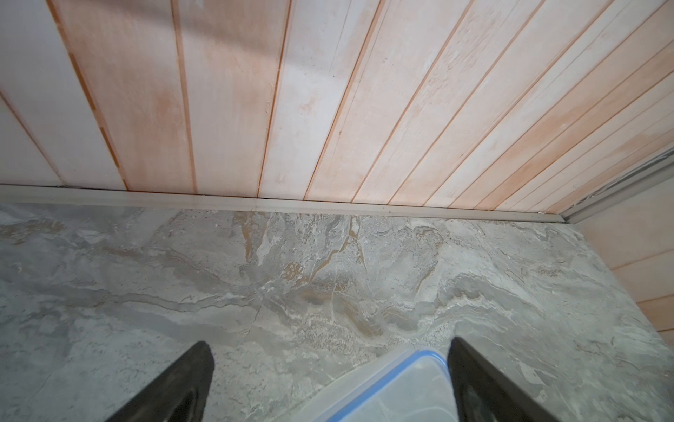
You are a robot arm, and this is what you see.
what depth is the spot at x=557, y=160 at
0.408 meters
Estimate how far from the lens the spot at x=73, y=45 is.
0.149 meters
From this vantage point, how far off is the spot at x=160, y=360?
0.179 meters
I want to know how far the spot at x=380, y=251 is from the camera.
0.308 meters
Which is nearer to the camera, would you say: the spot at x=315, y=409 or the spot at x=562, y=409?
The spot at x=315, y=409
